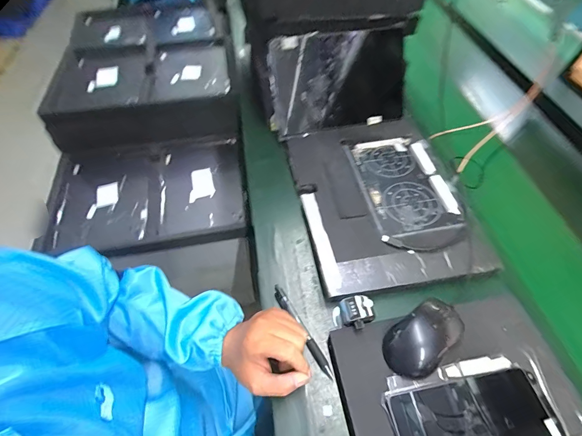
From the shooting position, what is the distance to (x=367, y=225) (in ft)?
1.672

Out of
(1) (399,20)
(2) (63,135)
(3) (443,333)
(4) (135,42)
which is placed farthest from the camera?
(4) (135,42)

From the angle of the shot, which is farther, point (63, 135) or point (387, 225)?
point (63, 135)

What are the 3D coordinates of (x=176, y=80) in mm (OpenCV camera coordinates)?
(-280, -337, 779)

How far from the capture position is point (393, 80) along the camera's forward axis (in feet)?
2.117

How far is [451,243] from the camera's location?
0.495 metres

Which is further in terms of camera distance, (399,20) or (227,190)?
(227,190)

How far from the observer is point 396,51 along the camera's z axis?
0.622m

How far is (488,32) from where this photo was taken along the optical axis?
1.334 metres

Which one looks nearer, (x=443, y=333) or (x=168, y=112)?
(x=443, y=333)

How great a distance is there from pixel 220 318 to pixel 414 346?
24.5 cm

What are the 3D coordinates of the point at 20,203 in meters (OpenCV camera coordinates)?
(-0.671, -0.036, 0.789)

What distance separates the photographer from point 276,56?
0.594m

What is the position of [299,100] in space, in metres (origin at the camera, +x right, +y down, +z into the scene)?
(0.016, -0.234, 0.634)

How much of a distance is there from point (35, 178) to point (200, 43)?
547 millimetres

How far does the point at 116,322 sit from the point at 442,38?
84.4 centimetres

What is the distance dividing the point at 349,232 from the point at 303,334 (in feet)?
0.597

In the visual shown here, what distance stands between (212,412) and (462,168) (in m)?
0.571

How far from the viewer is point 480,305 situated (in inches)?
17.56

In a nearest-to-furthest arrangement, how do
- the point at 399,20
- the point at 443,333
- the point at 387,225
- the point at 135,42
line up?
the point at 443,333 → the point at 387,225 → the point at 399,20 → the point at 135,42

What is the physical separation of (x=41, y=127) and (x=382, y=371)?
2.578ft

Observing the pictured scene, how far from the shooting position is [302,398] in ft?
1.331

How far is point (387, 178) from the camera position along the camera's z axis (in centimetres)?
57.1
